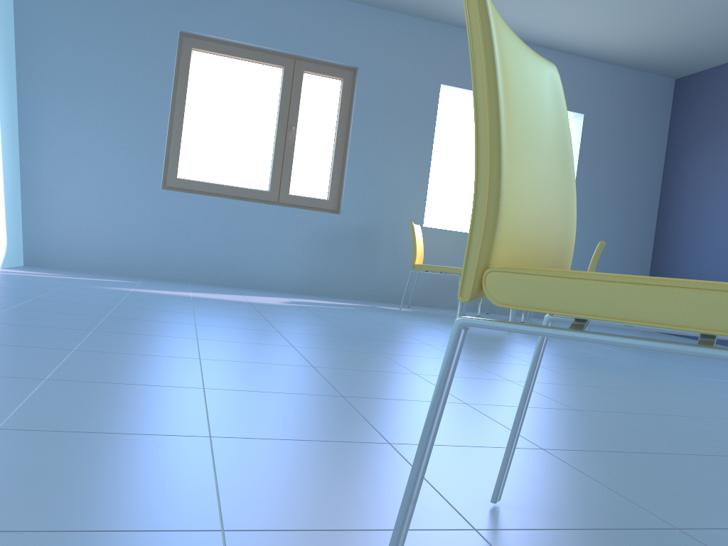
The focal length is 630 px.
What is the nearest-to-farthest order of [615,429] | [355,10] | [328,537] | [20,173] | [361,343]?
[328,537] < [615,429] < [361,343] < [20,173] < [355,10]

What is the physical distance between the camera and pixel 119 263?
16.2 feet

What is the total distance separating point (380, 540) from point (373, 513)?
85mm

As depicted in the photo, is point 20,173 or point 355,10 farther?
point 355,10

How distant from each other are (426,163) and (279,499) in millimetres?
4880

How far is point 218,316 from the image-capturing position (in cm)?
304

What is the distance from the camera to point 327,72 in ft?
17.5

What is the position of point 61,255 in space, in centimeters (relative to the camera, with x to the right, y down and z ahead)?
(-231, -13, 481)

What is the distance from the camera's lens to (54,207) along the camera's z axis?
477 cm

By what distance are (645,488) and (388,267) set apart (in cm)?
438

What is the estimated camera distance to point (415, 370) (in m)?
2.18

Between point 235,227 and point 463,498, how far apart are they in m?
4.37

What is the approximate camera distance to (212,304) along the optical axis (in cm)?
358

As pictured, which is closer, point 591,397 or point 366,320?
point 591,397

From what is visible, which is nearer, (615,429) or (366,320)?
(615,429)

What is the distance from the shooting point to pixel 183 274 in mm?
5058

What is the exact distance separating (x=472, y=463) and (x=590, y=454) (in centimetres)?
33

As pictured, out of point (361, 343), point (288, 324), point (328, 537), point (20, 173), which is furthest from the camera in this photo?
point (20, 173)

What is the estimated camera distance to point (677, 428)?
5.76 feet

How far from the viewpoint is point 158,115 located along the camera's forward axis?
16.2ft

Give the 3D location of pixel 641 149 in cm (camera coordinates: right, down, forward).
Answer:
(272, -121, 618)

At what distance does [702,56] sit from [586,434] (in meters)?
5.24

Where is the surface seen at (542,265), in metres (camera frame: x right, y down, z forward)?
(0.24, -0.01, 0.86)
